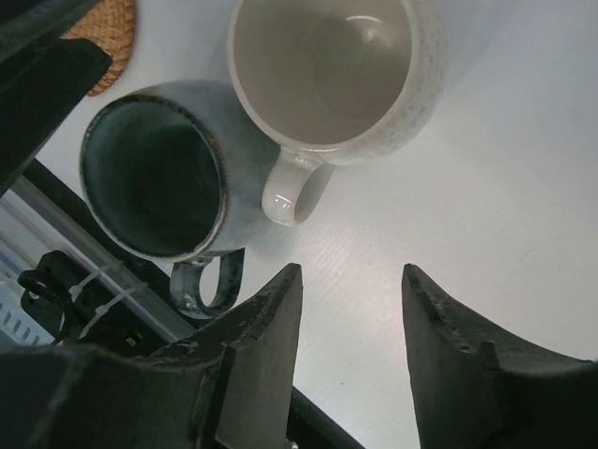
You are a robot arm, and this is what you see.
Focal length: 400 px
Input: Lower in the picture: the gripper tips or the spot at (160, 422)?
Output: The spot at (160, 422) is lower in the picture.
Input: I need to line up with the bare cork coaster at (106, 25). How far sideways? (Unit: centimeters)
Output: My estimate is 16.0 centimeters to the left.
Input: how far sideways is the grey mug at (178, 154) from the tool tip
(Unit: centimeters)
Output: Just about 10.7 centimeters to the left.
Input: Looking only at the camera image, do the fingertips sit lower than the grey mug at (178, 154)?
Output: Yes.
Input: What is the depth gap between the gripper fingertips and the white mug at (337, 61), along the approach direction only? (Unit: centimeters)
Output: Roughly 14.1 centimeters.
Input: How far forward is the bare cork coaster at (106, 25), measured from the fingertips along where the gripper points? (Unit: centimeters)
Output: 18.3 centimeters in the pointing direction.
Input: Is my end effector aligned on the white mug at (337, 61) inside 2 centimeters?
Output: Yes
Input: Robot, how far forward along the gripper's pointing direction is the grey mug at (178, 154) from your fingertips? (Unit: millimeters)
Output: 107 millimeters ahead.
